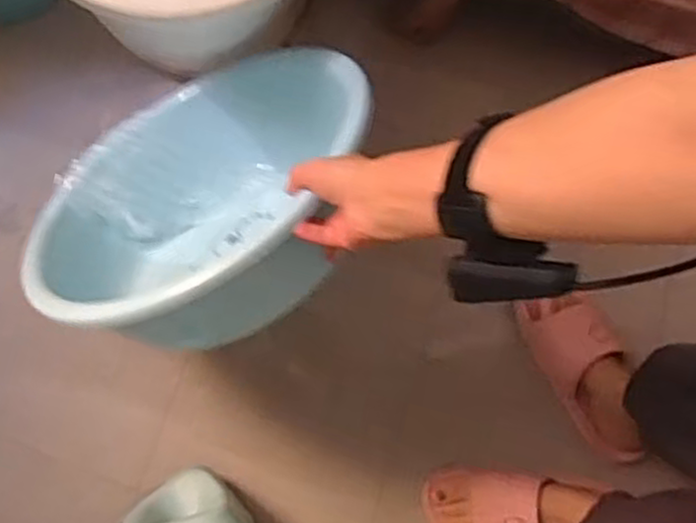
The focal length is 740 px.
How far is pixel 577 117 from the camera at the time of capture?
0.381 m

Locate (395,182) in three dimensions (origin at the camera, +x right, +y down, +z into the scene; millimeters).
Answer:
(28, -53, 500)

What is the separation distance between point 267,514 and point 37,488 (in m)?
0.307

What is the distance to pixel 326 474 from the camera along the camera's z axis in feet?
3.460

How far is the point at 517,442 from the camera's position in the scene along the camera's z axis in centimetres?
113.7

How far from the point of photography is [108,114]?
105.0cm

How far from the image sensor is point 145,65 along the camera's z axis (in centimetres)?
105.4

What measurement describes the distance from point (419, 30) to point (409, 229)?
0.623m

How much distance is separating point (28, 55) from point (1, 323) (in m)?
0.408

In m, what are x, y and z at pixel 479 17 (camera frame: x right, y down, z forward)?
(0.170, -0.330, 1.038)

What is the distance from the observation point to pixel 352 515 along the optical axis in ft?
3.424

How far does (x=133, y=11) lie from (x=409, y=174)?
1.134 feet

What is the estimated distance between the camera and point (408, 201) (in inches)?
19.32

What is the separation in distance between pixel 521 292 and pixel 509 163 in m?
0.097

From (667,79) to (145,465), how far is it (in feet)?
2.715

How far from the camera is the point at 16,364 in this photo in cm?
95.8

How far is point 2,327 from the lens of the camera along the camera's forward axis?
95.9 centimetres

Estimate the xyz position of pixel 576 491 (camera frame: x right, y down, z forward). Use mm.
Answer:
(274, 285, 1016)
